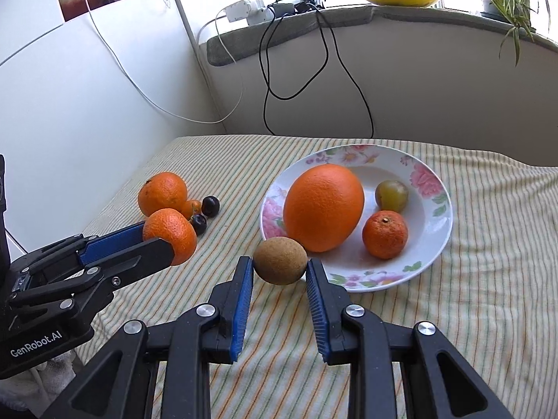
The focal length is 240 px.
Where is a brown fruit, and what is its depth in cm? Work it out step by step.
Pixel: (280, 260)
Opposite edges: (253, 260), (308, 260)
Size in the image = 308 - 253 = 55 px
Physical size: about 2.7 cm
Distance from the camera = focal length * physical size / size in the image = 240 * 2.7 / 55 = 11.8 cm
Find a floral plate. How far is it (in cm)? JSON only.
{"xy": [438, 227], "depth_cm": 16.7}
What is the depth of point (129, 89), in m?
0.414
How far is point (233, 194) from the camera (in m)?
0.313
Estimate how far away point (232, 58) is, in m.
0.501
